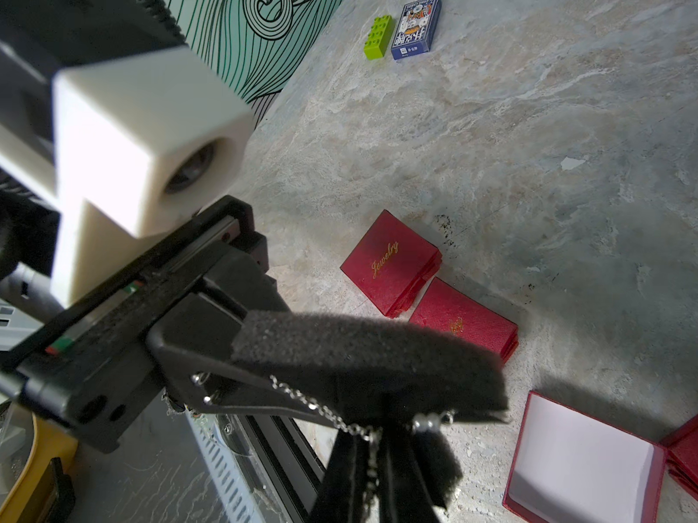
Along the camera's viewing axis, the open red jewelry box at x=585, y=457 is 22 centimeters out.
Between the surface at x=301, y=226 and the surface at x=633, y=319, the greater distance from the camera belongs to the surface at x=301, y=226.
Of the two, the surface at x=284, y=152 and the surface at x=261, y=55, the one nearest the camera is the surface at x=284, y=152.
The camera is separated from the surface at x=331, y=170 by 46 centimeters.
